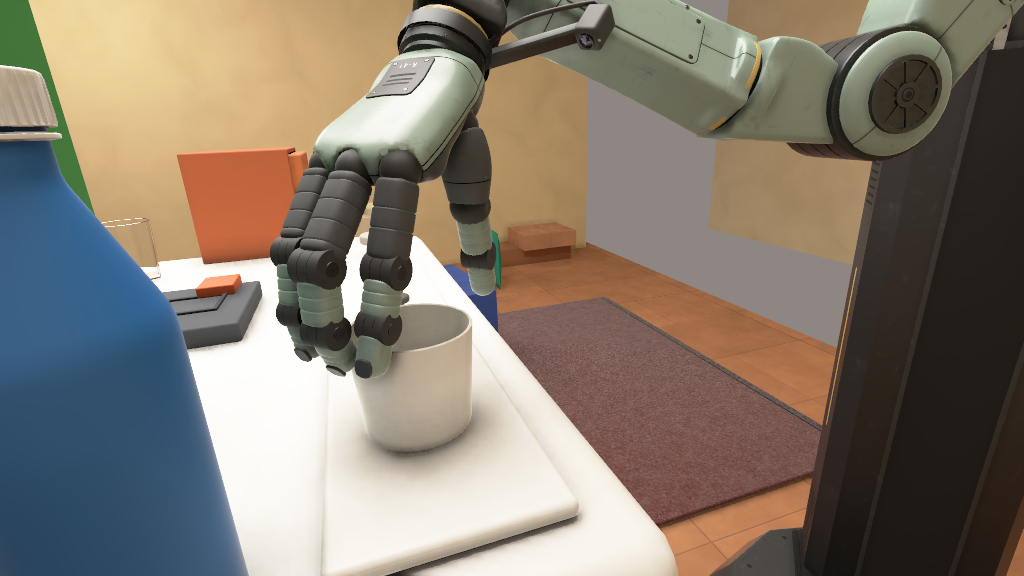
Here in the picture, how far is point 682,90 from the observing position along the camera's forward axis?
1.247 feet

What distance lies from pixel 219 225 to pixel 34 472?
2.505ft

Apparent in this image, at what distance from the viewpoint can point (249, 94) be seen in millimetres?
3246

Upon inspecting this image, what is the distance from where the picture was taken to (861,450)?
0.758 m

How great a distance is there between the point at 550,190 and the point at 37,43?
12.977 ft

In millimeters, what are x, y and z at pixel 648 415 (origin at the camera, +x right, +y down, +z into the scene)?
(512, 478, 1810)

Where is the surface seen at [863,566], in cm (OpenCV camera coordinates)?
(59.0, 46.8, 81.1)

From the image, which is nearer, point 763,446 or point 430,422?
point 430,422

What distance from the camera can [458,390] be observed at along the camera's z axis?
29.7 centimetres

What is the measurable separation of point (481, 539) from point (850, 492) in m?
0.814

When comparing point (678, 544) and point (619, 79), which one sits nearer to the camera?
point (619, 79)

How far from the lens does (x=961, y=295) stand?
0.645 m

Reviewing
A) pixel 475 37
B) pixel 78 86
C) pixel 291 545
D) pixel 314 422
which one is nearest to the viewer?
pixel 291 545

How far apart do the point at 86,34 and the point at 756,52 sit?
395.1 cm

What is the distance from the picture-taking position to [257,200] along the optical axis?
811 millimetres

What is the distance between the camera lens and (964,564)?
742mm

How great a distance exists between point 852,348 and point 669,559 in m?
0.663

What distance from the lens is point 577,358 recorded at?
2276mm

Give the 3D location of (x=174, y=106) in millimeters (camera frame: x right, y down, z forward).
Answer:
(-2188, -1177, 3130)

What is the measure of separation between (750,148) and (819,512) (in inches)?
164.83

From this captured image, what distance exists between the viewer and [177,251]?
11.048 ft

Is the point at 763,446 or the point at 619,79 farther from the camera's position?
the point at 763,446

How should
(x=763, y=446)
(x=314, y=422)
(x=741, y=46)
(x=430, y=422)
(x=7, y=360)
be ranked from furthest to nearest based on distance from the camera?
(x=763, y=446)
(x=741, y=46)
(x=314, y=422)
(x=430, y=422)
(x=7, y=360)
